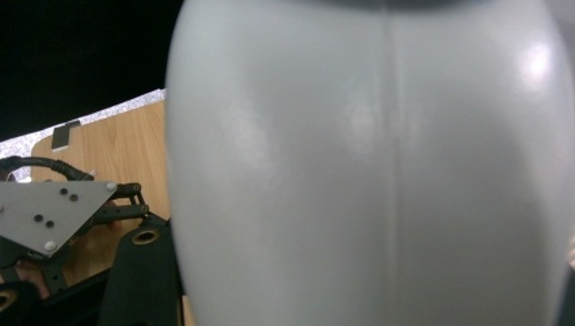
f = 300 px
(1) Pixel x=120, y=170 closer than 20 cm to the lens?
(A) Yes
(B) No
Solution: B
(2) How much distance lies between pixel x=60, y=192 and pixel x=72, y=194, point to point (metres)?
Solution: 0.007 m
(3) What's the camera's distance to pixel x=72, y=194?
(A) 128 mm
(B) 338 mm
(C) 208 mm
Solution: C
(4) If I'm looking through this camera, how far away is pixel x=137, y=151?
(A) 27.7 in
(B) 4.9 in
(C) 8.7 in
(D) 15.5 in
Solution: D
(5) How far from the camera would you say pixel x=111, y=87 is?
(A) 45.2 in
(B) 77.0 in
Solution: A
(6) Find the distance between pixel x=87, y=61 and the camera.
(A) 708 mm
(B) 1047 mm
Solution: B
